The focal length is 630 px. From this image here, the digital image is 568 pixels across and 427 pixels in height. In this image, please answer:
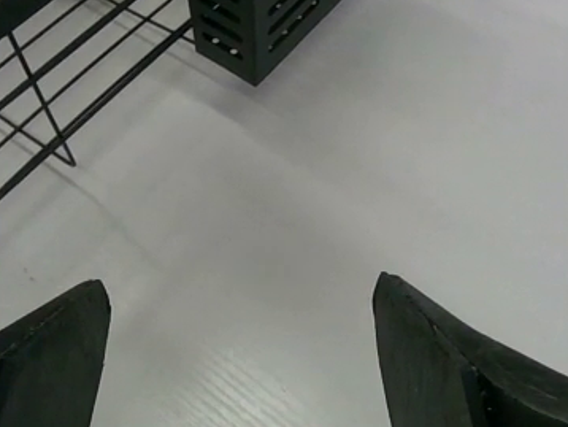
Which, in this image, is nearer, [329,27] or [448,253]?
[448,253]

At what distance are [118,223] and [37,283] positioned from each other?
2.23 inches

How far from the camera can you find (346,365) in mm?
322

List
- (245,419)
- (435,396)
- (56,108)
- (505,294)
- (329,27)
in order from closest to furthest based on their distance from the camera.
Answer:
1. (435,396)
2. (245,419)
3. (505,294)
4. (56,108)
5. (329,27)

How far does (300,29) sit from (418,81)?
0.10 metres

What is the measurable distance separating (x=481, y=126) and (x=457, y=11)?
101 mm

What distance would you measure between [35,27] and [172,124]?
0.14 m

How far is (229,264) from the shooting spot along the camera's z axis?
35.2 centimetres

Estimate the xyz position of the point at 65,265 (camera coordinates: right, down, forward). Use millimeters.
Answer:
(-125, 30, 354)

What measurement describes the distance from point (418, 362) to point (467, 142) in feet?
0.99

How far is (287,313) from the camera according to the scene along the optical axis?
0.34 metres

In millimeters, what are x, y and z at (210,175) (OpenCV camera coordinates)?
(-45, -23, 383)

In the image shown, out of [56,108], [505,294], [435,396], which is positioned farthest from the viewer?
[56,108]

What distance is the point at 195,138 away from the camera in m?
0.40

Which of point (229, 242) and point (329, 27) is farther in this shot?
point (329, 27)

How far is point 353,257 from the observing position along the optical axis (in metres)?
0.35

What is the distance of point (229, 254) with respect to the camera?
14.01 inches

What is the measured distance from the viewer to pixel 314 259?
1.157 ft

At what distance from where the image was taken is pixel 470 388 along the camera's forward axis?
85 millimetres

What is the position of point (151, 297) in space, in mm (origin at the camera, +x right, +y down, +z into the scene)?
(-73, 46, 344)

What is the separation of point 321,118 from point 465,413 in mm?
329

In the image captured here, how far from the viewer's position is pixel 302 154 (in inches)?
15.29

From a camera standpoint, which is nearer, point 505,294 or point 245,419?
point 245,419
